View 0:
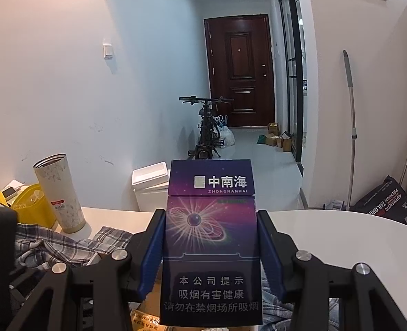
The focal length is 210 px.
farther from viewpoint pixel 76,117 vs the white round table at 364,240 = pixel 76,117
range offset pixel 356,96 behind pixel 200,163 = 90.8 cm
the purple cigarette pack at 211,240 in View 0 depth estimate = 10.4 cm
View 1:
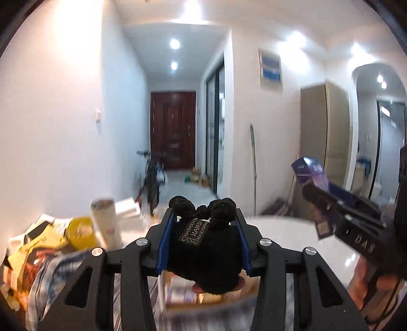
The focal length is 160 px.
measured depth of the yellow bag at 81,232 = 38.3 cm
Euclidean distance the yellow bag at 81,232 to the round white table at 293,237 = 77.7 cm
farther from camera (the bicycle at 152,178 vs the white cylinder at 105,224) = the bicycle
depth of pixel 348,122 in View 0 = 111.3 cm
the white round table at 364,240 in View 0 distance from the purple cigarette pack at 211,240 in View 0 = 36.1 cm
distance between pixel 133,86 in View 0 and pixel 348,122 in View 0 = 150.5 cm
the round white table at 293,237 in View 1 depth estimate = 50.2 cm
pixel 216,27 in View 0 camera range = 331.8 cm
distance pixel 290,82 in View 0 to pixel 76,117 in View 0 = 252.0 cm
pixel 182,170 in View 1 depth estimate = 425.2 cm
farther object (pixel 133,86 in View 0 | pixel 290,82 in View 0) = pixel 290,82 in View 0
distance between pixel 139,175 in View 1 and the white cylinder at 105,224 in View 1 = 246.8 cm
